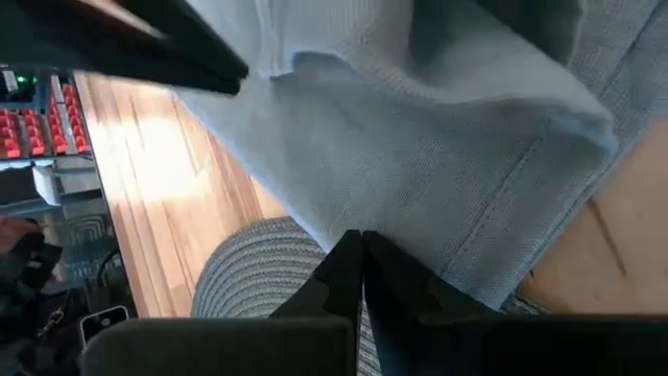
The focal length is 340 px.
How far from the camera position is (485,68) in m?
0.078

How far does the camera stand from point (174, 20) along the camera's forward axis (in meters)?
0.086

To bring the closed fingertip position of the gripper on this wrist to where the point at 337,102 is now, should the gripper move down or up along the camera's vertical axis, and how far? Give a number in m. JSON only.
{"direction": "up", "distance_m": 0.046}

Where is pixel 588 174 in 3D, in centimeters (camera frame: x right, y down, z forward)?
(5.0, -0.2, 6.4)

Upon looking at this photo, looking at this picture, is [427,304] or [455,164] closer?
[427,304]

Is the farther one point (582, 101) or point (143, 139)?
point (143, 139)

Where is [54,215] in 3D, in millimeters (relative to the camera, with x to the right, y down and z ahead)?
(-1062, 108, 1297)

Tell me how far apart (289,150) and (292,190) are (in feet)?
0.049

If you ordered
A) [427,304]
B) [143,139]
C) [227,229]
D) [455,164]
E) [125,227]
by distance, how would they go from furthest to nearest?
1. [125,227]
2. [143,139]
3. [227,229]
4. [455,164]
5. [427,304]

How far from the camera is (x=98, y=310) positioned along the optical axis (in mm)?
366

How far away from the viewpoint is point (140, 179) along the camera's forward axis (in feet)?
0.830

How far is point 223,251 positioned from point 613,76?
0.162 m

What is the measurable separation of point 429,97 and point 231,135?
0.307 feet

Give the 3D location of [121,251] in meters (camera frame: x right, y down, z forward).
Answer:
(-0.213, 0.065, 0.346)

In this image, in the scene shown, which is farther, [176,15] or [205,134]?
[205,134]

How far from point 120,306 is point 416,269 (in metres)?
0.409

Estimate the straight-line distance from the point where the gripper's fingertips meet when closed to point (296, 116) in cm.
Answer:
5.2

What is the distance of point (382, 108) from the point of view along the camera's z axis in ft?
0.324

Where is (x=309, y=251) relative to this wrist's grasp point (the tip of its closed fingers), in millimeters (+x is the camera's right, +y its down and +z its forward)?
(-18, 5, 16)

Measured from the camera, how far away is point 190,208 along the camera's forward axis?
7.66 inches

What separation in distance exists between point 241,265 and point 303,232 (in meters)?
0.050

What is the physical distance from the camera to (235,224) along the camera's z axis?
0.159 meters

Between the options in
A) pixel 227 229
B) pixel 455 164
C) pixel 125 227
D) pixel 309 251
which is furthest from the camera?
pixel 125 227

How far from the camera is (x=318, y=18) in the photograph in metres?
0.101

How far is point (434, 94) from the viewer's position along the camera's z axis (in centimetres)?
8.6

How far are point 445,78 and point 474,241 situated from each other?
4.1cm

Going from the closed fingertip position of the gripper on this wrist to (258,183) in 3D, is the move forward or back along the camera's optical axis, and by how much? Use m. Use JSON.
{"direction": "forward", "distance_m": 0.033}
